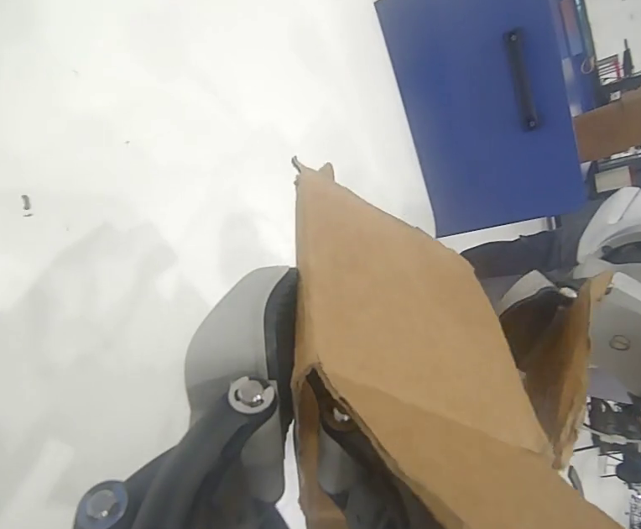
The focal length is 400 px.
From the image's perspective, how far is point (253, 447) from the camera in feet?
0.26

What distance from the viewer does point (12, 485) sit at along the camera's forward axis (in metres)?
0.18

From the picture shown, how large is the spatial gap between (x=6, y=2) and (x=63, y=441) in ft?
0.81

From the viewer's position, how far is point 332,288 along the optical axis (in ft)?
0.32

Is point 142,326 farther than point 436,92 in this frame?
No

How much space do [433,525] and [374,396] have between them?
24mm

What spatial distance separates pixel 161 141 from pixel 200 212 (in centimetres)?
5.5

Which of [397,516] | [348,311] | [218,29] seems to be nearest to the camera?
[397,516]

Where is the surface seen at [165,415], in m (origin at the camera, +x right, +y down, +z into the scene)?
(-0.103, 0.099, 0.253)

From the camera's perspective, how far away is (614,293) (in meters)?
0.20

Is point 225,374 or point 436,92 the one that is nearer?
point 225,374

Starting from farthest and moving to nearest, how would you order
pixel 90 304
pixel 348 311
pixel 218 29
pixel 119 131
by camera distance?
pixel 218 29 > pixel 119 131 > pixel 90 304 > pixel 348 311

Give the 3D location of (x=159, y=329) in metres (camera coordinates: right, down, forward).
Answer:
(-0.107, 0.043, 0.261)

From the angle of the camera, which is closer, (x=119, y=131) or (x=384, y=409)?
(x=384, y=409)

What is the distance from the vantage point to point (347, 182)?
1.520 feet

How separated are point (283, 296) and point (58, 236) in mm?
181

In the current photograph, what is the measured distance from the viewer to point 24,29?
0.742 feet

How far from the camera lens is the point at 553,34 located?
1.885ft

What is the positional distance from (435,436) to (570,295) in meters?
0.17

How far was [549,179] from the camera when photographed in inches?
24.77

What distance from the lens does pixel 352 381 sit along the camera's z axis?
0.08 m

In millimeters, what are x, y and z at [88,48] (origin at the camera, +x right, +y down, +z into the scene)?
(-146, -136, 255)

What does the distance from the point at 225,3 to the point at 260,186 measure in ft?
0.52
